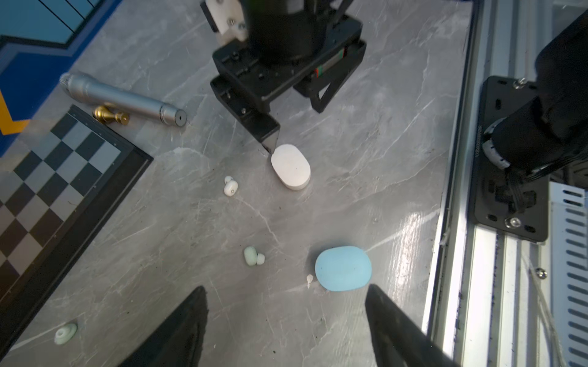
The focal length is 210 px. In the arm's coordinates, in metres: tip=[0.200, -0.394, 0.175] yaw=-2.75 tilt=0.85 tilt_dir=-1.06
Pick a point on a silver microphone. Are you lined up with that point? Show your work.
Silver microphone: at (90, 92)
Going straight down, the gripper lands at: (303, 278)
Gap right in the picture ≈ -0.339 m
Gap up in the picture ≈ 0.268 m
Picture right, in the arm's axes = (cos(yaw), sin(yaw)) = (cos(-2.75), sin(-2.75)) = (-0.924, -0.382)
Picture up, in the arm's axes = (-sin(yaw), cos(yaw)) = (0.382, -0.924)
Move = gap right × picture right + gap up × picture up = -0.339 × (-0.924, -0.382) + 0.268 × (0.382, -0.924) = (0.416, -0.118) m
New position = tip + move = (0.200, -0.394) + (0.416, -0.118) = (0.616, -0.512) m
Distance to move = √(0.416² + (-0.118)²) = 0.432 m
Lined up (within 0.02 m)? 0.432 ≥ 0.02, so no
